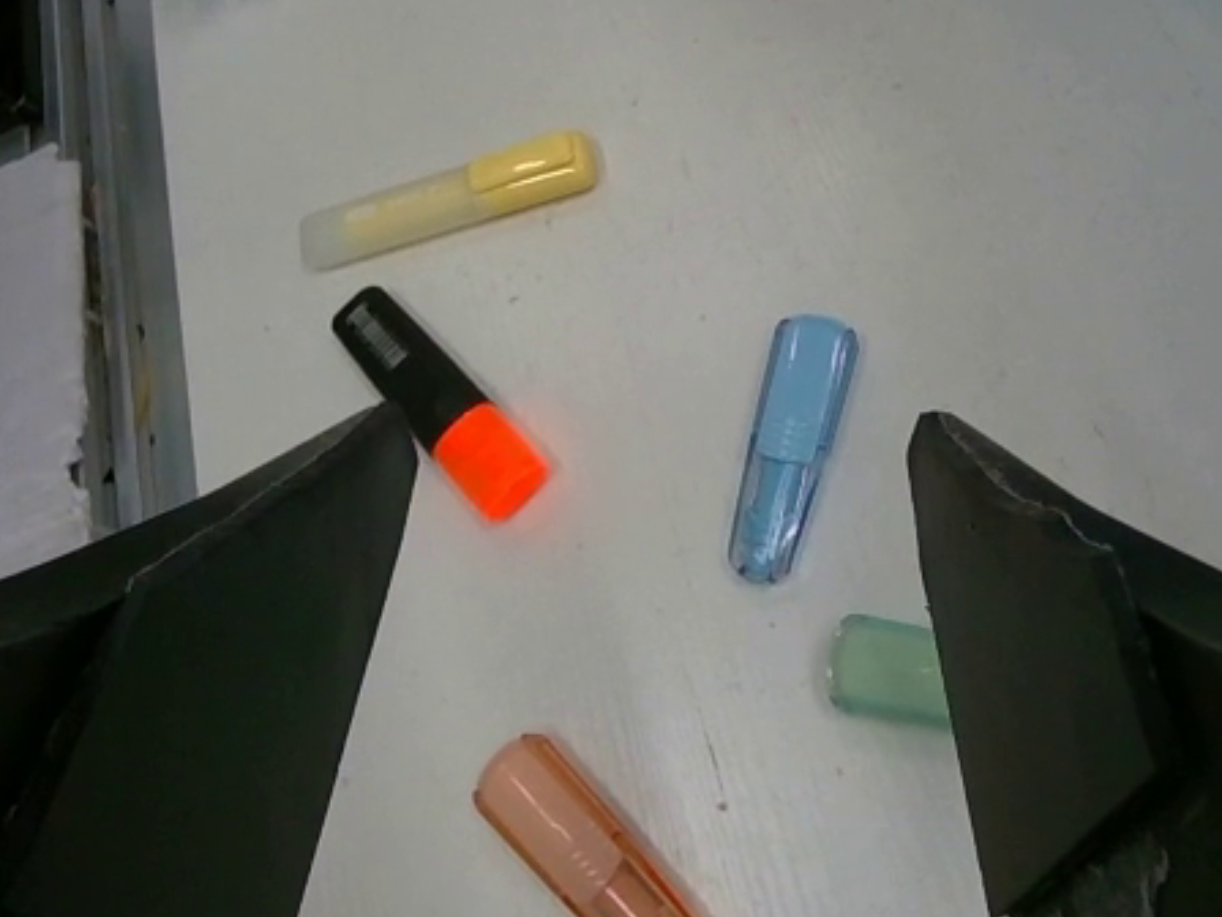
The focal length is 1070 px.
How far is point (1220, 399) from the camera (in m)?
0.316
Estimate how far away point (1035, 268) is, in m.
0.346
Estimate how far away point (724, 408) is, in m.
0.352
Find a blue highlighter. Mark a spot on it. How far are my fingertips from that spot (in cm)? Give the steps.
Where the fingertips would meet: pixel (659, 438), depth ≈ 14.9 cm
Blue highlighter: pixel (792, 446), depth ≈ 32.9 cm
Forward = object depth − fingertip depth = 32.9 − 14.9 = 18.0 cm
Right of the fingertips ≈ 3.3 cm
Down from the fingertips ≈ 2.2 cm
Total distance = √(forward² + right² + down²) = √(18.0² + 3.3² + 2.2²) = 18.4 cm
